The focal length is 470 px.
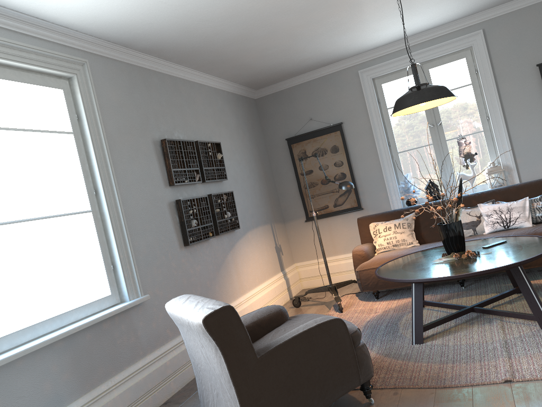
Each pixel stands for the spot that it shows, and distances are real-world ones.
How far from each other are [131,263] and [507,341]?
260cm

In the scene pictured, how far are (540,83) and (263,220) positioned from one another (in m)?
3.45

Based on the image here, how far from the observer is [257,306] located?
198 inches

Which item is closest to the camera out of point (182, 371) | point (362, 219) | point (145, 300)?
point (145, 300)

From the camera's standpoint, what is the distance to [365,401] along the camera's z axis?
2.66 meters

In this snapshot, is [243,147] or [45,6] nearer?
[45,6]

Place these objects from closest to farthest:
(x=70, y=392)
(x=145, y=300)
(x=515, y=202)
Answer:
(x=70, y=392)
(x=145, y=300)
(x=515, y=202)

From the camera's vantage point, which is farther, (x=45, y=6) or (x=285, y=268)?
(x=285, y=268)

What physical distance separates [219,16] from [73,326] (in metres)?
2.49

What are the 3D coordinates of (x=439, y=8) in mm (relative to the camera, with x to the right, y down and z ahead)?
(1710, -1942, 4760)

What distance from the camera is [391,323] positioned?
3.86 m

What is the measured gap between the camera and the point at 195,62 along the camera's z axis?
4.62 metres

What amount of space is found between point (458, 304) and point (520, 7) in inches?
137

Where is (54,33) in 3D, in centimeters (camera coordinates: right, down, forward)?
(-149, -115, 322)

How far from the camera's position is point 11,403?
2.42 metres

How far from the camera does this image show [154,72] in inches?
169

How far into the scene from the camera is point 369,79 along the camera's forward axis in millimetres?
5784

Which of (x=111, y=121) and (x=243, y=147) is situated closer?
(x=111, y=121)

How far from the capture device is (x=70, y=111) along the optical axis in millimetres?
3299

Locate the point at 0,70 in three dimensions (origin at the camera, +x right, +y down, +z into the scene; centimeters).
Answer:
(-164, -79, 285)

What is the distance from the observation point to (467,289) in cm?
438

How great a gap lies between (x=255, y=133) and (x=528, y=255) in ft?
12.5

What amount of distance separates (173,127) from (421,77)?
10.1 feet
